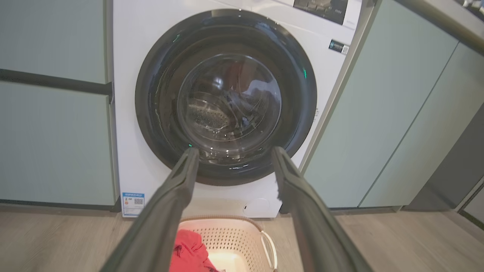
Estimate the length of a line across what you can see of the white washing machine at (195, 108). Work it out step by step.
True size ≈ 59.4 cm
Edges: (115, 108), (323, 108)
Apparent size = 323 − 115 = 208 px
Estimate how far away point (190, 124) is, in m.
0.549
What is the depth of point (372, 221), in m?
0.981
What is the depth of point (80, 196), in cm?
58.4
